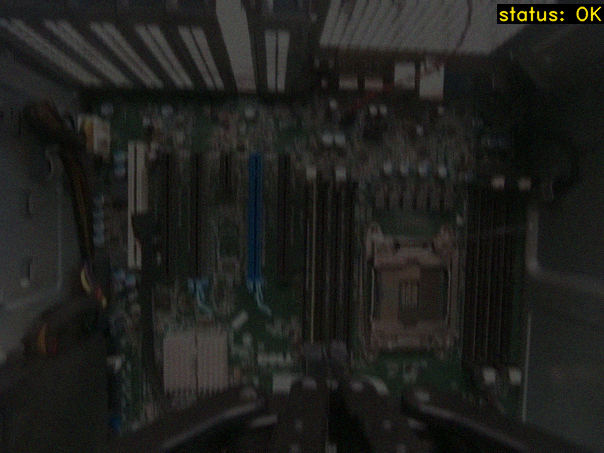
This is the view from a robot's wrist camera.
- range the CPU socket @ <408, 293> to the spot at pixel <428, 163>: 4 inches
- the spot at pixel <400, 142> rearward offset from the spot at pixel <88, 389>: 2 inches
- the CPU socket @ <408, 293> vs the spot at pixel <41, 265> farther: the CPU socket @ <408, 293>
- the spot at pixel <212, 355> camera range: 10 inches
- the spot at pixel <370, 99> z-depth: 11 inches
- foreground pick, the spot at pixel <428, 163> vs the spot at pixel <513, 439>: the spot at pixel <513, 439>
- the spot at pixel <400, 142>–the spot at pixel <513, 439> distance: 9 inches
